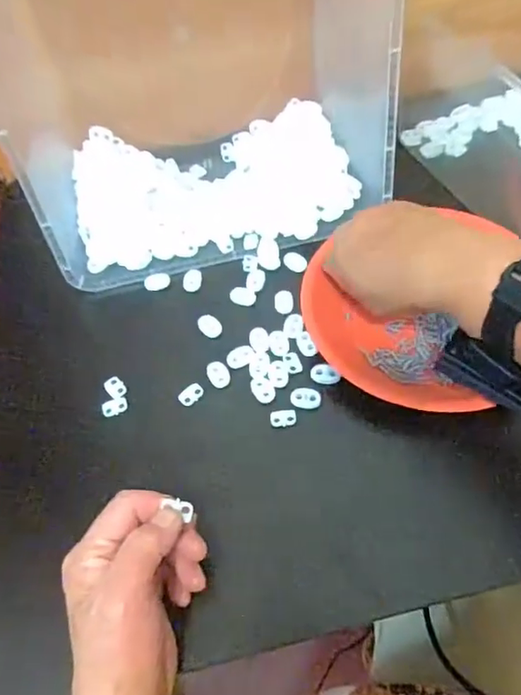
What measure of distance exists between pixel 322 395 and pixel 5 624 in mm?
263

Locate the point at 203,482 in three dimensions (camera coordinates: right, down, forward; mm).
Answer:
(-41, 98, 389)

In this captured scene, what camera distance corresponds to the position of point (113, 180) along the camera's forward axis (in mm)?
516

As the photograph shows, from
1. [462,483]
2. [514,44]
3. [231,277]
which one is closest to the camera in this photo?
[462,483]

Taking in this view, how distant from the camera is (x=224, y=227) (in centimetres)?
49.6

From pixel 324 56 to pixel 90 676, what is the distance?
0.536 m

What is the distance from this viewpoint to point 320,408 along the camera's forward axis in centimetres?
39.8

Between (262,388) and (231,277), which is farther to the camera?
(231,277)

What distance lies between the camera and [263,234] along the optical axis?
0.490 meters

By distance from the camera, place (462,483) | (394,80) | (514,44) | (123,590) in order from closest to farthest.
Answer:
(123,590) → (462,483) → (394,80) → (514,44)

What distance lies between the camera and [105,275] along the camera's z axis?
477 mm

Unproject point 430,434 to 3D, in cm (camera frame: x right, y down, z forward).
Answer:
(12.0, 6.2, 37.7)

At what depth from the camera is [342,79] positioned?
0.523 meters

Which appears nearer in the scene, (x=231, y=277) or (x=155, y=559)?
(x=155, y=559)

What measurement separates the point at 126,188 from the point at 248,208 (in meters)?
0.120

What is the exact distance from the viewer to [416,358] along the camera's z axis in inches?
16.14

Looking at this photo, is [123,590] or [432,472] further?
[432,472]

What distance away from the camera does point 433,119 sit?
22.45 inches

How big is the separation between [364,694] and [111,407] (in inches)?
10.95

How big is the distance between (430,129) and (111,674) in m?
0.549

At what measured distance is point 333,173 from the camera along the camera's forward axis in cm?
52.0

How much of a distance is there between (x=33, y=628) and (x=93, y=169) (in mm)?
391

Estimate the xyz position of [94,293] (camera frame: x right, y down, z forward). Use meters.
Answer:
(-0.146, -0.047, 0.469)
